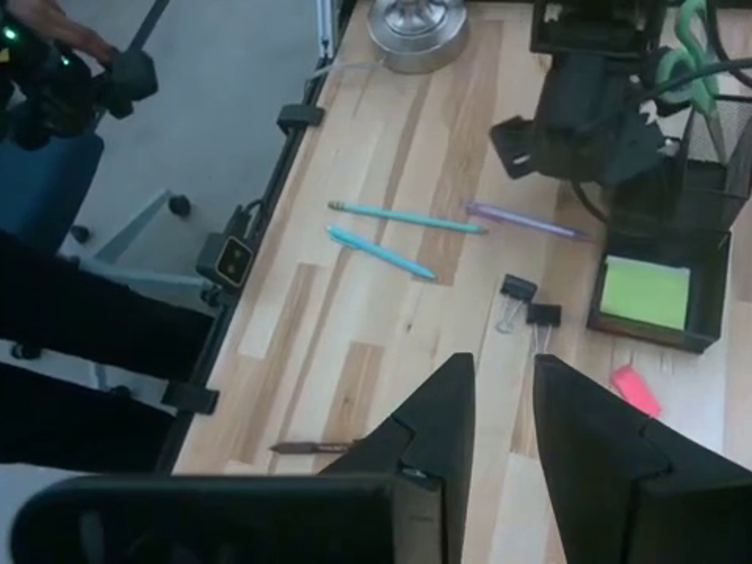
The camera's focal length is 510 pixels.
Does a rightward nudge carry the eraser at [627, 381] toward the centre or away from the centre of the image?
Answer: away from the centre
If the green-handled scissors were slid straight up to the top edge of the photo, would it still be in the left half?
Answer: no
Which way should the camera pan to push the eraser out of the frame as quickly as possible: right or left?
Answer: left
